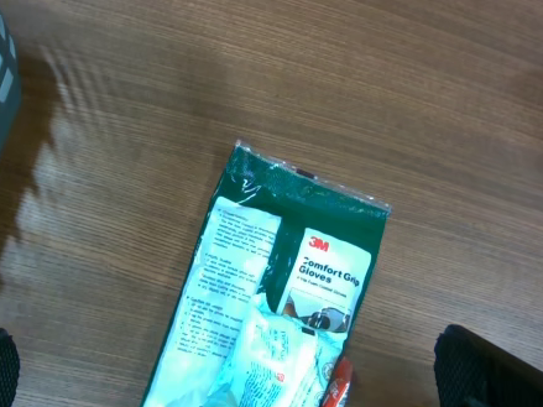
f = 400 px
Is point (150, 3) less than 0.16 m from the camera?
No
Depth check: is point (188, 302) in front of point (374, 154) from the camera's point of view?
Yes
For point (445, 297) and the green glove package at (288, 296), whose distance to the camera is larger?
Point (445, 297) is deeper.
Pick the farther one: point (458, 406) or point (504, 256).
Probably point (504, 256).
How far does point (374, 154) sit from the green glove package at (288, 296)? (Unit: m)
Estimated: 0.142 m.
